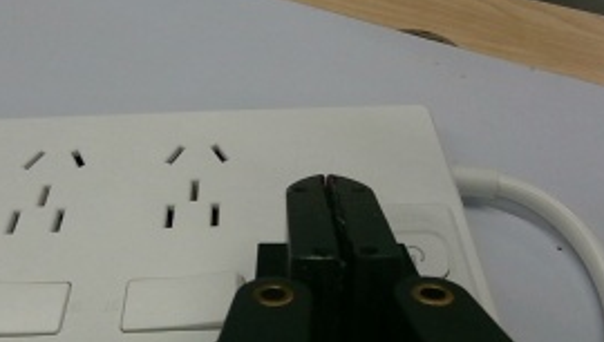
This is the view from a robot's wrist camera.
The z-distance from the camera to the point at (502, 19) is 28 cm.
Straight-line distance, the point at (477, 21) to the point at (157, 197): 22 cm.
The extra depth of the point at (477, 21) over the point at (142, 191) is 14 cm.
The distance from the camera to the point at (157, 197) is 14 cm.
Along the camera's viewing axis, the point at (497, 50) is 26 cm out.
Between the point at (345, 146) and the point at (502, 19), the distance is 18 cm.
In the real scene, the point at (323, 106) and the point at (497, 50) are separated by 12 cm, point to point.
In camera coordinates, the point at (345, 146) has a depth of 15 cm.
